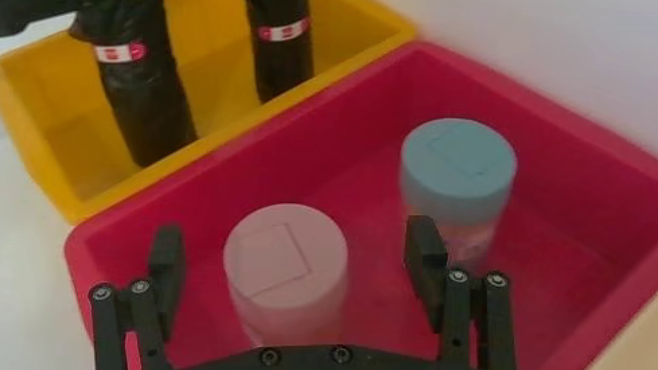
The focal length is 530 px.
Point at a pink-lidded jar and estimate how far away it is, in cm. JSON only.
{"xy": [285, 291], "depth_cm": 19.4}
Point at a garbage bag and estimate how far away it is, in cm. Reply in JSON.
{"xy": [132, 63], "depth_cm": 30.2}
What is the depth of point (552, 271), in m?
0.270
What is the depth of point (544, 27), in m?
0.270
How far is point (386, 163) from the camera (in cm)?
33.6
